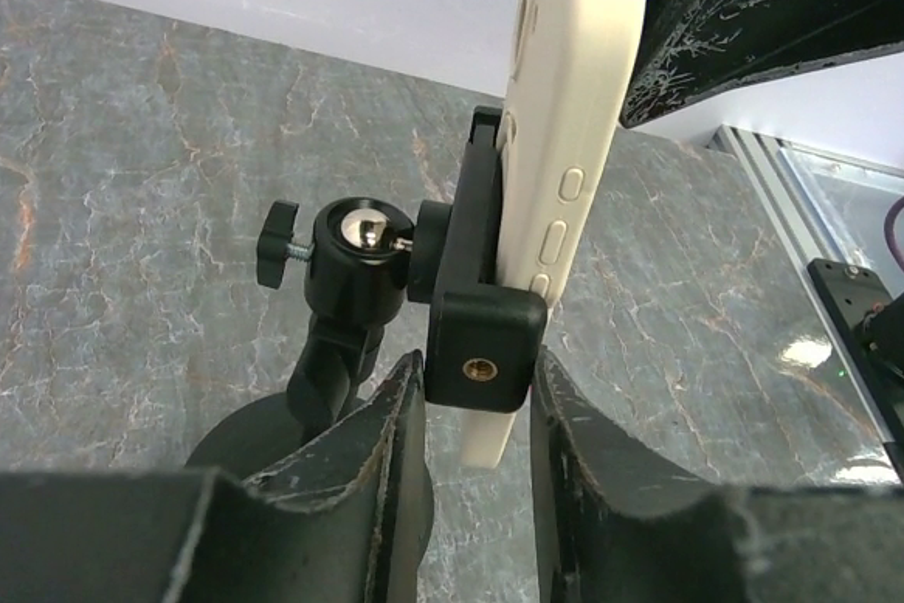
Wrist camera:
**Question:** How far would my fingertips travel in a straight line to get to the phone at [580, 11]? Tell me briefly.
**Answer:** 0.085 m, roughly.

